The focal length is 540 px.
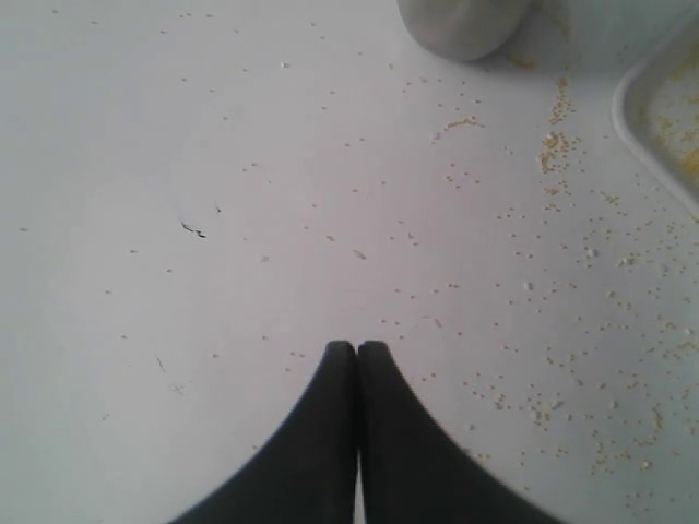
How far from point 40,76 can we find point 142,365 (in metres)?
0.165

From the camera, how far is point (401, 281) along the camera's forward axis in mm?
288

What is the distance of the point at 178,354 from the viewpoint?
27.4 cm

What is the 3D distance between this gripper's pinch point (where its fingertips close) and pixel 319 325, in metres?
0.163

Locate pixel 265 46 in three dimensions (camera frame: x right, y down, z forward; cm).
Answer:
(-4.6, -10.9, 30.6)

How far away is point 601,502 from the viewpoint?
10.92 inches

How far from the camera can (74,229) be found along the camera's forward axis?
0.281m

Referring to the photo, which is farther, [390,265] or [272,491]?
[390,265]

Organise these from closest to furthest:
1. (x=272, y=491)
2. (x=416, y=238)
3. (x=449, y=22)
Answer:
(x=272, y=491), (x=449, y=22), (x=416, y=238)

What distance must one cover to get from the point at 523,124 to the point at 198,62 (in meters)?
0.187

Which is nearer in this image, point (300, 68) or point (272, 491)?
point (272, 491)

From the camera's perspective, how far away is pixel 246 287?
0.282m

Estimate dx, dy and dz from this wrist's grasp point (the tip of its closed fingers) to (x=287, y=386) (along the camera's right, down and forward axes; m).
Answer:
(-0.032, 0.044, 0.156)

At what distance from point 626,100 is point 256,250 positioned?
226mm

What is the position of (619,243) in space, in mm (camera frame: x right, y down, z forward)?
(151, 3, 300)

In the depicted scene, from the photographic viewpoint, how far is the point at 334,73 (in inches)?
12.05

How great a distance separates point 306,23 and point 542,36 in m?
0.138

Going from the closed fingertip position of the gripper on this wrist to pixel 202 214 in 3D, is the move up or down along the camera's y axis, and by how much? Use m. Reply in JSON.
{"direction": "up", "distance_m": 0.044}

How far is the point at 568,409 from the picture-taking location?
283 mm

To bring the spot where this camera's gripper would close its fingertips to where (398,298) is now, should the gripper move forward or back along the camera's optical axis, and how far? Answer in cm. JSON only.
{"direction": "forward", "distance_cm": 16.7}

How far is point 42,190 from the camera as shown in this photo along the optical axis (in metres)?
0.284

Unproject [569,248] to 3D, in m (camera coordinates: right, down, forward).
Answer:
(0.122, 0.006, 0.298)

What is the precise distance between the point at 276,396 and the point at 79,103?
18.9 cm

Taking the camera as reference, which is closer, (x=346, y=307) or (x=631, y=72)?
(x=346, y=307)

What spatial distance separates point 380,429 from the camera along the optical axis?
0.081 meters

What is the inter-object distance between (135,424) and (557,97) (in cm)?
28.7

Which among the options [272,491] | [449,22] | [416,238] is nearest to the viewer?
[272,491]
